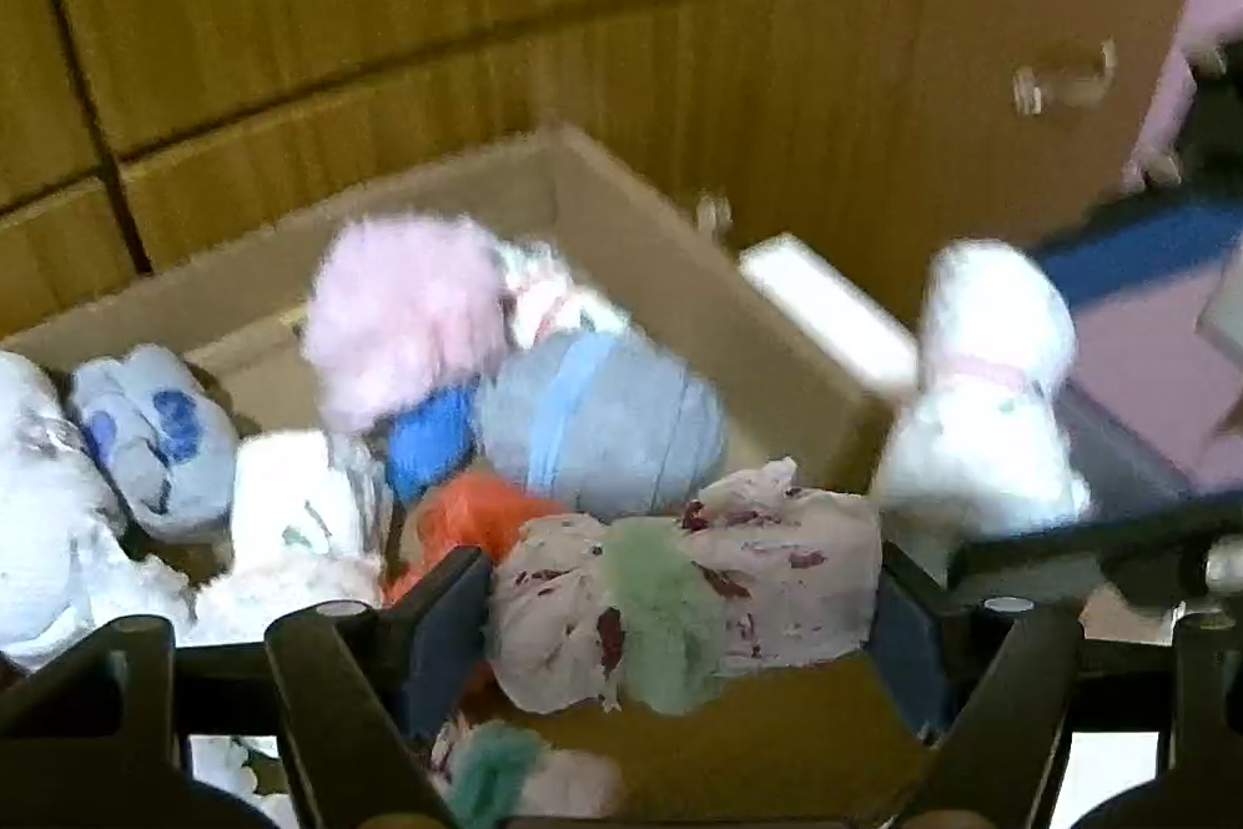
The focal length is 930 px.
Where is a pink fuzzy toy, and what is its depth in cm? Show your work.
Position in the image: (407, 315)
Opposite edges: (393, 215), (411, 407)
Size in pixels = √((411 − 393)² + (407 − 215)²) = 193 px
Real size ≈ 4.9 cm
Depth = focal length × real size / size in pixels = 930 × 4.9 / 193 = 23.6 cm
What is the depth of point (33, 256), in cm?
20.7
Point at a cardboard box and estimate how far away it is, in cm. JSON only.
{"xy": [227, 309], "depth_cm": 25.3}
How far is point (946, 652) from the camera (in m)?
0.11
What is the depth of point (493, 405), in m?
0.21
